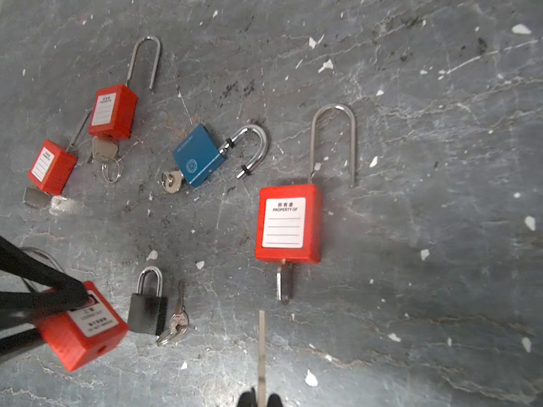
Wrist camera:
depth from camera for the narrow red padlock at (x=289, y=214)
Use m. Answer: Estimated at 0.191 meters.
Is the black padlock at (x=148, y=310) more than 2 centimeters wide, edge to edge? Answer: Yes
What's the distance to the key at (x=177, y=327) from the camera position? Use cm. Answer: Roughly 23.5 centimeters.
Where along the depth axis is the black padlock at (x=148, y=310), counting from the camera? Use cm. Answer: The black padlock at (x=148, y=310) sits about 23.9 centimeters away.
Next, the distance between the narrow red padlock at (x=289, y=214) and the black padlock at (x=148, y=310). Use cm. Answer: It comes to 13.4 centimeters.
